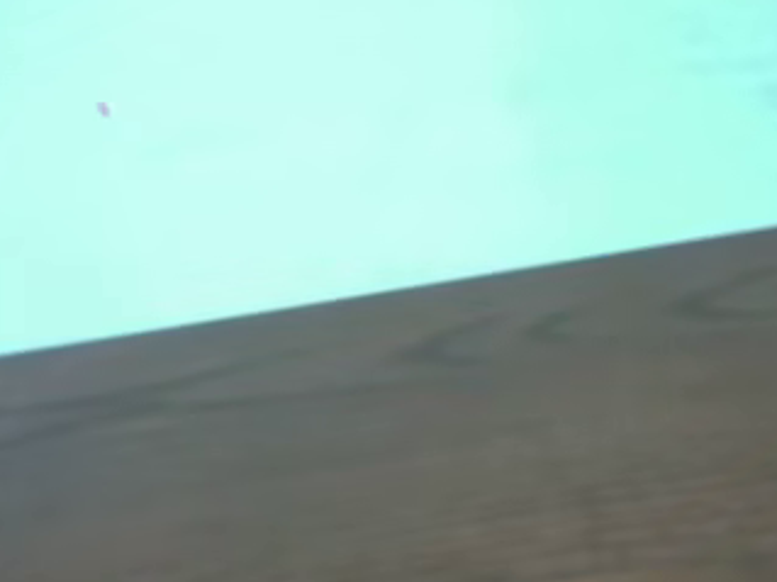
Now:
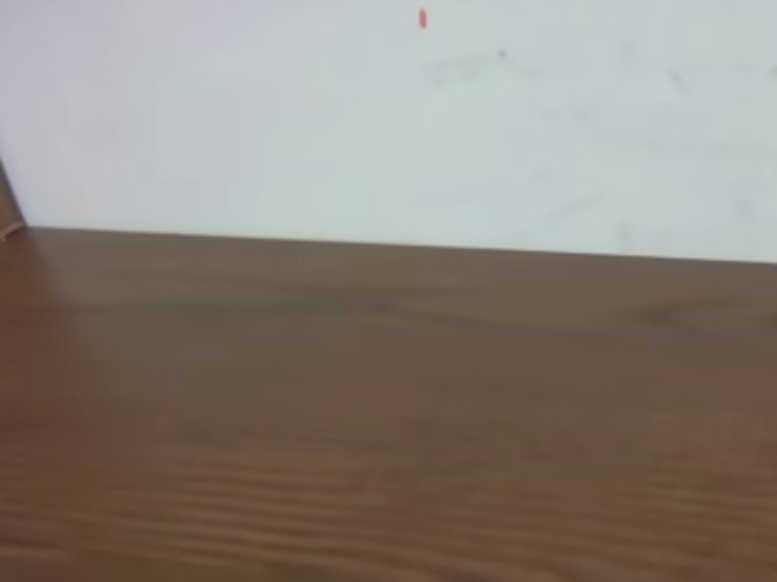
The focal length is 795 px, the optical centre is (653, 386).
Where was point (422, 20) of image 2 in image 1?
[103, 110]
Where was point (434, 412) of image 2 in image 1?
[226, 509]
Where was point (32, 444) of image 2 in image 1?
out of view
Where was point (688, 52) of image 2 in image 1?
[391, 91]
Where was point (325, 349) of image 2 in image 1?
[97, 468]
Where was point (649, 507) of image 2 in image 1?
[445, 550]
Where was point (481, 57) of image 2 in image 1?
[180, 132]
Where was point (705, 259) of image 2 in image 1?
[462, 276]
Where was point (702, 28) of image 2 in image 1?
[399, 67]
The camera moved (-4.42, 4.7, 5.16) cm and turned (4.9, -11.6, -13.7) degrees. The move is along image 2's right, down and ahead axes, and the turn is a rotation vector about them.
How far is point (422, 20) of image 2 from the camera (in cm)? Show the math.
Match in image 1: (103, 110)
Lens distortion: too large to triangulate
Depth by eye ≈ 54.6 cm
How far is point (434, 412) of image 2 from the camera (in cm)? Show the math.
Match in image 1: (226, 509)
Lens distortion: small
Corrected for the turn = (226, 509) rotated by (-4.9, 11.6, 13.7) degrees = (388, 486)
Parallax in y = 486 - 412 = 74 px
Pixels from centre = 486 - 386 = 100 px
Depth = (focal length × move down - pixels from centre × move ahead) / parallax = (795 × 4.7 - 100 × 5.16) / 74 = (3736.5 - 516) / 74 = 3220.5 / 74 = 43.5 cm
